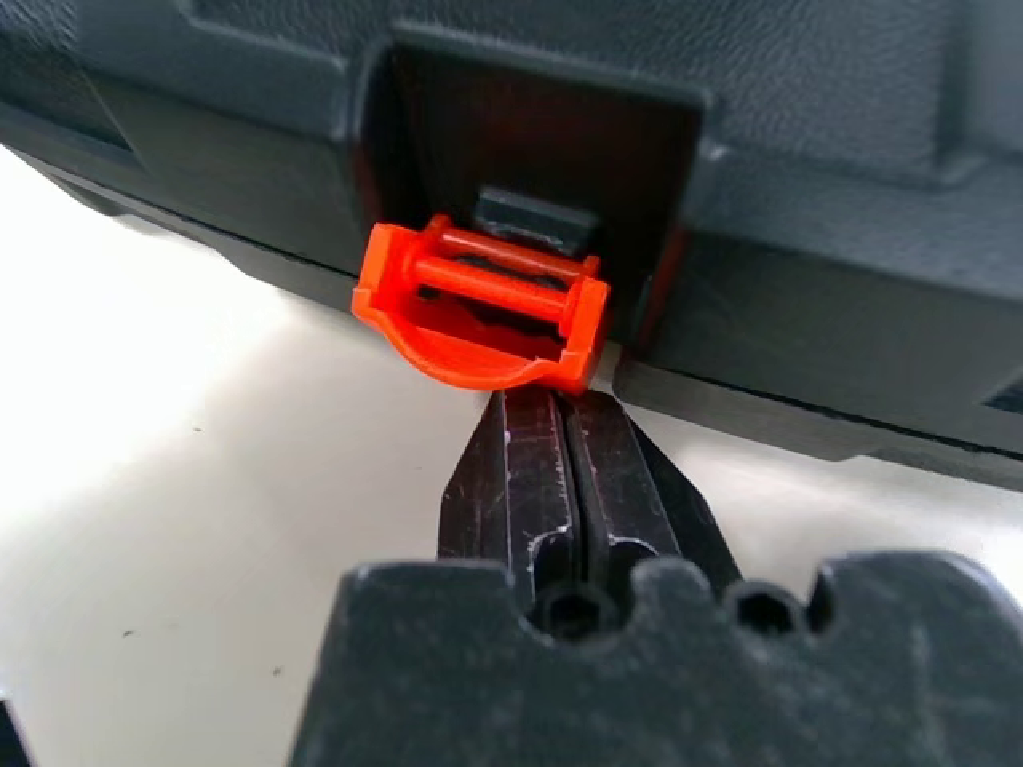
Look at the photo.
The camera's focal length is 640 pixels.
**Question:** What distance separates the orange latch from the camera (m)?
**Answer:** 0.075

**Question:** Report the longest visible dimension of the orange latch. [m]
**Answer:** 0.026

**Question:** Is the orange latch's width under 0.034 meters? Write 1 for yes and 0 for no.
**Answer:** 1

